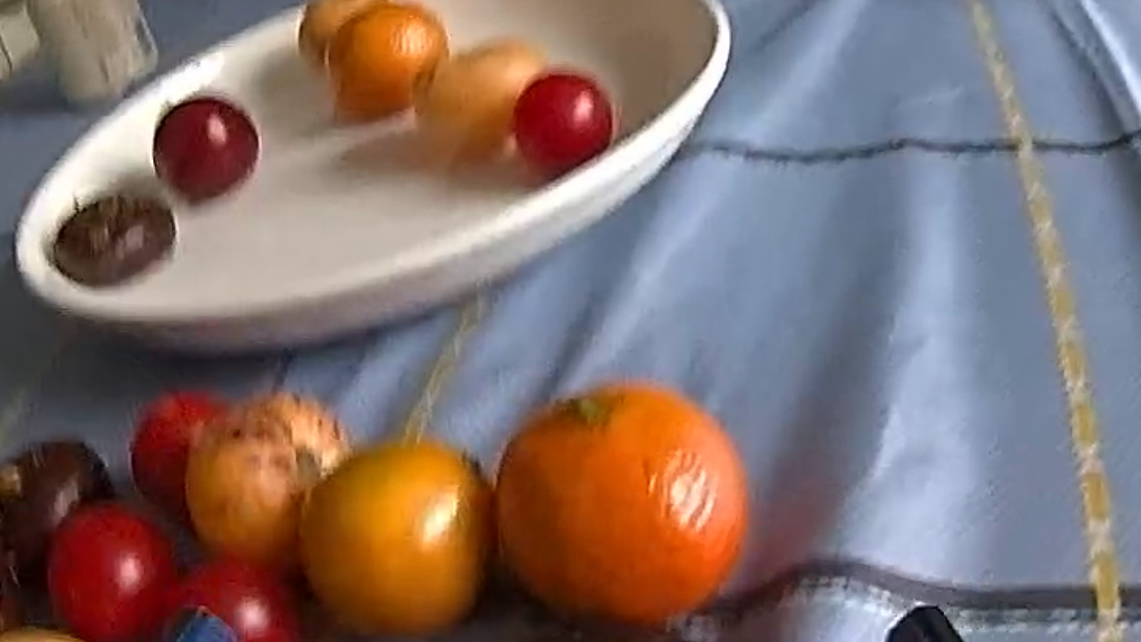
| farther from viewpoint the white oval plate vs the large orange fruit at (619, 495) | white oval plate |
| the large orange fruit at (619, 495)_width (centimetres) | 4.4 |
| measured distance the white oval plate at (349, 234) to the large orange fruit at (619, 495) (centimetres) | 17.1 |
